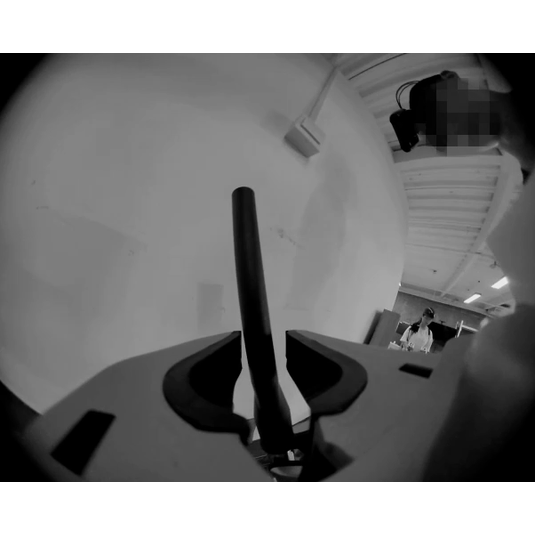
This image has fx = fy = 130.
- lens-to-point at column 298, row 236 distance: 0.311 m
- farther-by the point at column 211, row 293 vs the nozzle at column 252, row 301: 0.128 m
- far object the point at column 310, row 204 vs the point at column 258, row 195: the point at column 310, row 204
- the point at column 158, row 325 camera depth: 0.184 m
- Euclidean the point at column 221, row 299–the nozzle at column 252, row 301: 0.162 m
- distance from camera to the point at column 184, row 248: 0.195 m
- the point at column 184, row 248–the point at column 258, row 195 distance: 0.167 m
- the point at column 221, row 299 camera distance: 0.239 m
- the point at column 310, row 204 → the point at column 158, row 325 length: 0.418 m
